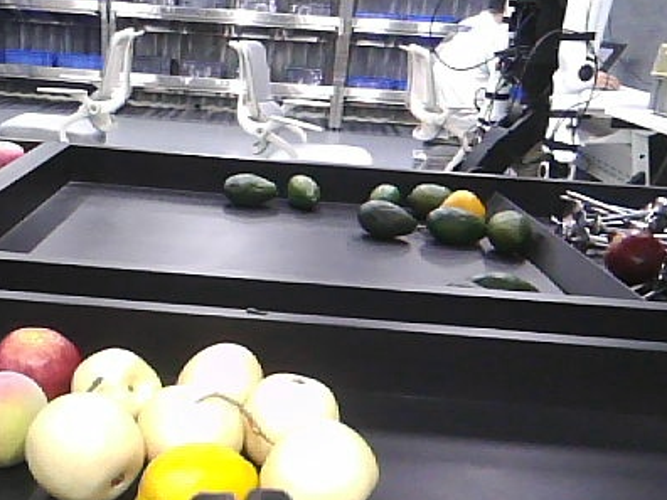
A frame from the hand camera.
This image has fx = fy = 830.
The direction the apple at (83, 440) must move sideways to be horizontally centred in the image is right.
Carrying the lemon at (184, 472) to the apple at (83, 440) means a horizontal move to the left in the frame.
